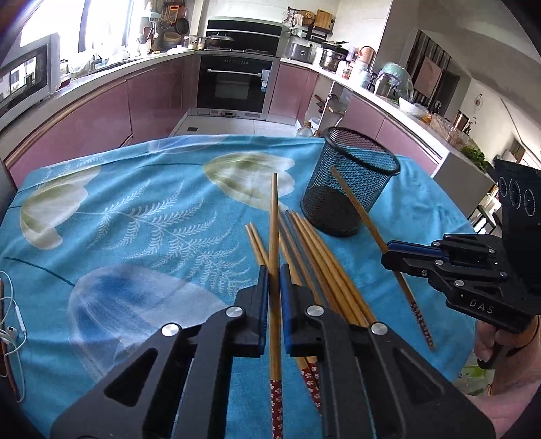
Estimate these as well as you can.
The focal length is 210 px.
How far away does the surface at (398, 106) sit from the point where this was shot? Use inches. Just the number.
33.3
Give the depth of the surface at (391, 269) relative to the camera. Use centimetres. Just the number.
15.0
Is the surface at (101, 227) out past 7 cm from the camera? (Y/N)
Y
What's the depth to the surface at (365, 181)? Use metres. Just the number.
0.177
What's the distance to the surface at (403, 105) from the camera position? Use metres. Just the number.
0.832
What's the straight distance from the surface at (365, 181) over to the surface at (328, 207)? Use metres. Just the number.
0.052
